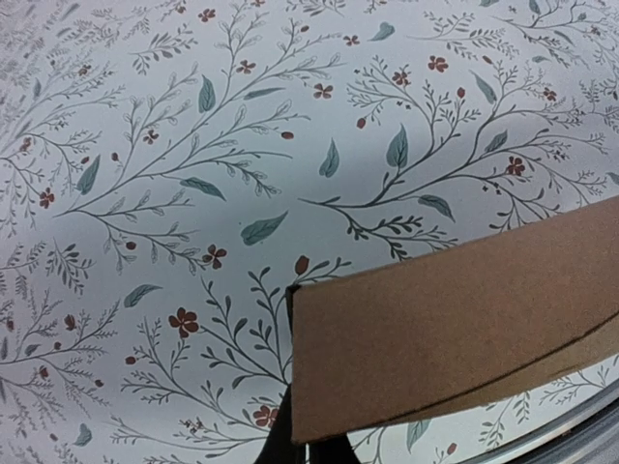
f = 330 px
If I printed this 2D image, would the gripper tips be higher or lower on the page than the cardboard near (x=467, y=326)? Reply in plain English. In the 2D image, the gripper tips appear lower than the cardboard near (x=467, y=326).
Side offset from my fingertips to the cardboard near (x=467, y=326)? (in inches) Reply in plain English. From here, 1.6 inches to the right.
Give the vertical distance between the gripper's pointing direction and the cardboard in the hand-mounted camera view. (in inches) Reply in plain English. Roughly 1.3 inches up.
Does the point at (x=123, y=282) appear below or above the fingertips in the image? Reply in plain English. The point at (x=123, y=282) appears above the fingertips in the image.
